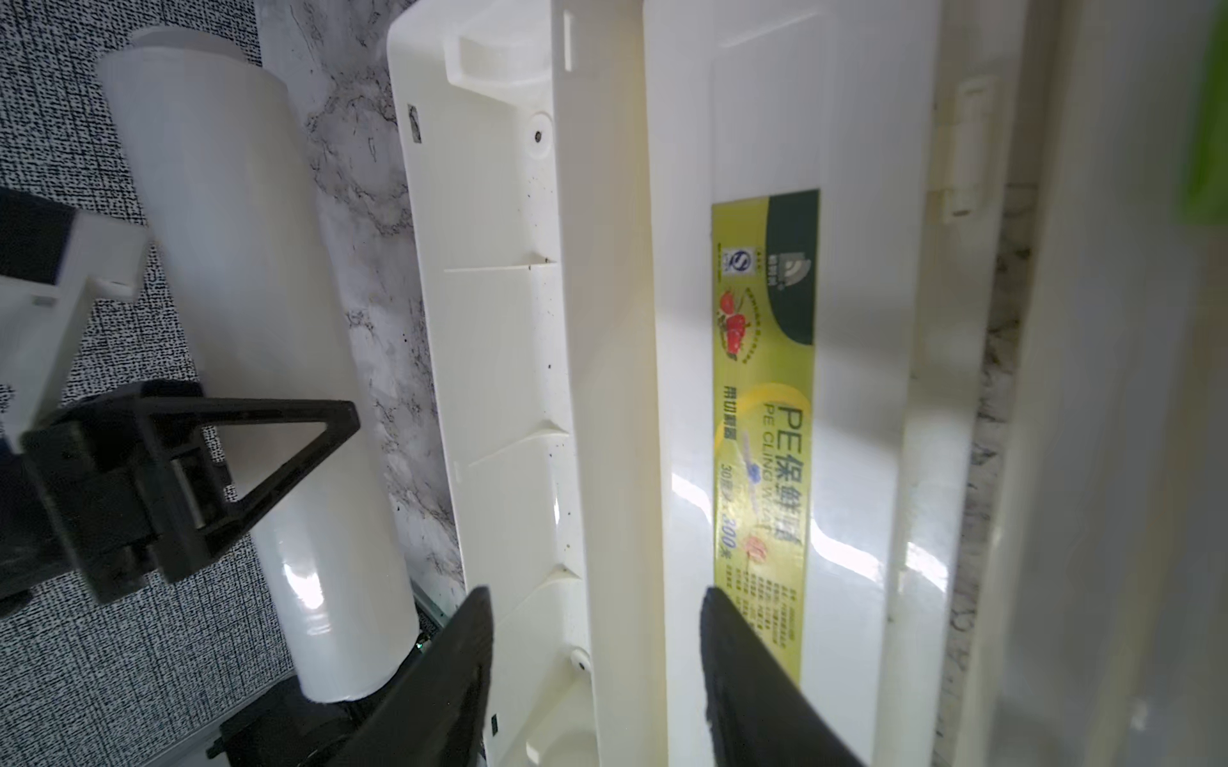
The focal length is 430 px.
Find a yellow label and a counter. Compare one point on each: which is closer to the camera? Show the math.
Yellow label: pixel (763, 397), depth ≈ 13.3 cm
Counter: pixel (372, 165), depth ≈ 32.2 cm
Compare the depths: 13.3 < 32.2
Answer: yellow label
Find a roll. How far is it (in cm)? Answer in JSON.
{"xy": [265, 332], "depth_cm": 20.5}
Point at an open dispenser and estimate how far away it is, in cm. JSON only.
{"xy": [505, 332], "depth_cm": 21.8}
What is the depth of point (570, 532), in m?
0.252
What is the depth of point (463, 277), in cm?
19.7
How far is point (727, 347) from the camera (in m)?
0.136
